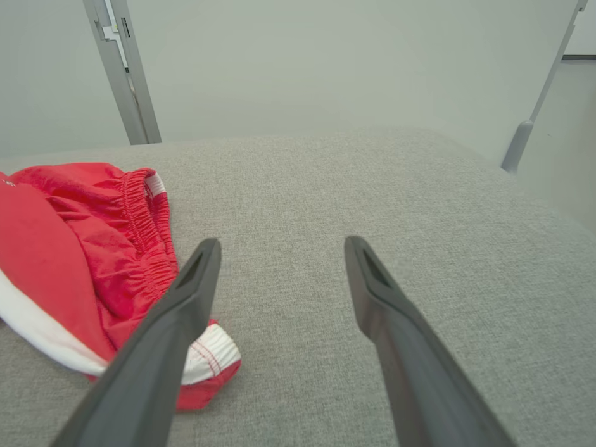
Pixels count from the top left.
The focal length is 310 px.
Question: How far from the camera would you say the point at (386, 356) is? Round it. Don't use digits.
Answer: Three inches.

Question: Could you check which is nearer to the camera, the point at (592, 244) or the point at (450, 302)?
Answer: The point at (450, 302).

Question: Along the viewing direction, how far away is the point at (201, 346)? Round it. Don't use digits.
Answer: Six inches.

Question: Camera distance of the point at (40, 114)? Round it. Don't use digits.
Answer: Twenty-five inches.

Question: The point at (318, 69) vs the point at (92, 223): is the first one farther from the camera? (Y/N)
Answer: Y.

Question: How far is it from the point at (40, 114) over to the point at (592, 244)? Round it. Don't use digits.
Answer: Thirty-six inches.

